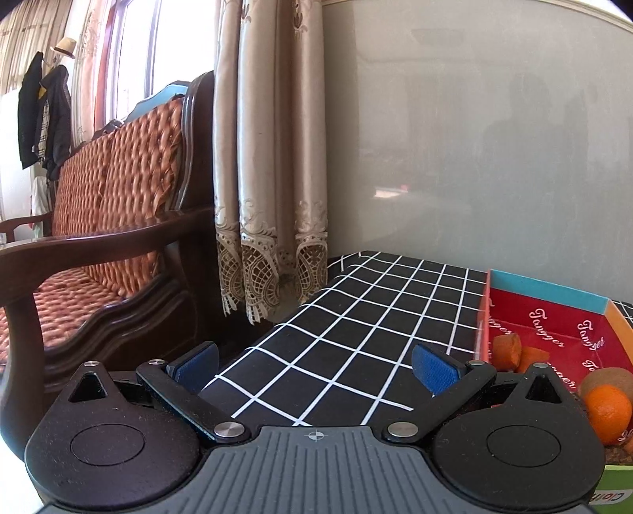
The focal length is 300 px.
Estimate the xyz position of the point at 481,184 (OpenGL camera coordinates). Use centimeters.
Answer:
(28.0, 15.2, -43.1)

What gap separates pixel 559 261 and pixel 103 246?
0.756 metres

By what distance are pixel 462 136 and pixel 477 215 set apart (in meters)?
0.140

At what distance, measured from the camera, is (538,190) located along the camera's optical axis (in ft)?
1.243

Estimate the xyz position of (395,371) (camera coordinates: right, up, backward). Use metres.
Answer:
(0.064, -0.080, -0.227)

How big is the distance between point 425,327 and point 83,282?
1.052 metres

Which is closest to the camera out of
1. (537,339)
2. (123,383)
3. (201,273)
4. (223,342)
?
(123,383)

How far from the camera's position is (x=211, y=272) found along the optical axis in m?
0.604

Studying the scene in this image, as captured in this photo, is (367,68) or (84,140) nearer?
(367,68)

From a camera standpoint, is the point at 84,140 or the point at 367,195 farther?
the point at 84,140

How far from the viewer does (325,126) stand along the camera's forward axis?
48.7 cm

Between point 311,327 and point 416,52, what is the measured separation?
500 mm

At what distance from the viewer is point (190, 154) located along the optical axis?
1.807 feet

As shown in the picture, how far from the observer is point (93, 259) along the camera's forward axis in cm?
36.1

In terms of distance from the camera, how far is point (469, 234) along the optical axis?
468 millimetres

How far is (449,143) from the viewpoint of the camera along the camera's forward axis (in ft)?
1.434

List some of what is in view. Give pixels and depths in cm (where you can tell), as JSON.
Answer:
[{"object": "brown kiwi", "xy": [605, 378]}, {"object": "box", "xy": [553, 324], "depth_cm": 25.1}, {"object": "wooden sofa", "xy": [99, 222], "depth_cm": 78.1}, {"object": "lace curtain", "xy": [269, 158]}]

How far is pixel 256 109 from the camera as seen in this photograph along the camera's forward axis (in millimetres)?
424
